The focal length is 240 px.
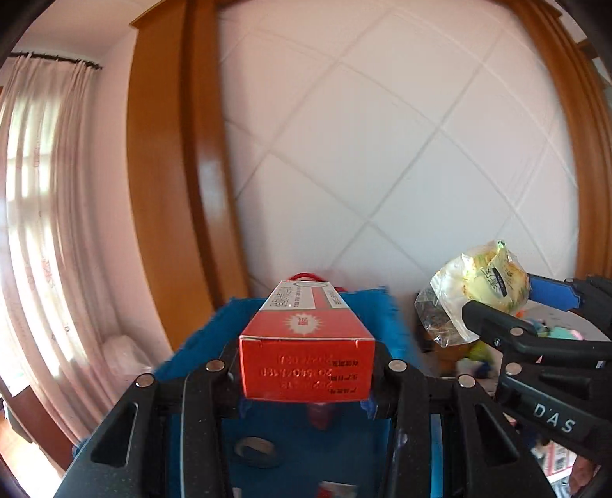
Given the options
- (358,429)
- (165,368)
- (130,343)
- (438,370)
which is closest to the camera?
(165,368)

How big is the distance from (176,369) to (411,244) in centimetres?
73.2

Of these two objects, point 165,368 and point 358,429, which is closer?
point 165,368

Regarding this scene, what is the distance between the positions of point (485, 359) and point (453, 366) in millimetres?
104

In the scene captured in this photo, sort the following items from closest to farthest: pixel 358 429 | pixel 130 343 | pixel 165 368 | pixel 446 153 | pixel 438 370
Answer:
pixel 165 368 < pixel 358 429 < pixel 438 370 < pixel 446 153 < pixel 130 343

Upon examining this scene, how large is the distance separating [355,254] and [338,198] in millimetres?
188

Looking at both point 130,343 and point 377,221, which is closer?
point 377,221

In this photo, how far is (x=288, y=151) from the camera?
0.738 m

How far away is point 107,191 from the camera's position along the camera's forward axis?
2.991ft

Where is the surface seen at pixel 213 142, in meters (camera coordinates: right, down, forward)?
(-0.294, -0.341, 0.672)

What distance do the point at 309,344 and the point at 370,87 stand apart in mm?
831

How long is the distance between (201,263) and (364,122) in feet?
2.271

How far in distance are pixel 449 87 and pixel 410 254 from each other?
62.7 centimetres

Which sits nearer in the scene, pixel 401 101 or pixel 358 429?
pixel 358 429

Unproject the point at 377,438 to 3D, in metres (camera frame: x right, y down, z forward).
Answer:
(0.155, 0.401, 0.376)

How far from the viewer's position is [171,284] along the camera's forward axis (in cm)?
75.2

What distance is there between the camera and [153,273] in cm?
75.9

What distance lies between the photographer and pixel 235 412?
0.064m

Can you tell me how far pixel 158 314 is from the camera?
802 millimetres

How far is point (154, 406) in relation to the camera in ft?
0.174

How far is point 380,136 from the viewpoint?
678 mm

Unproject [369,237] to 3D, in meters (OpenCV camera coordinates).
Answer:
(0.203, -0.038, 0.754)

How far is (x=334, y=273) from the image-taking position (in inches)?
31.45
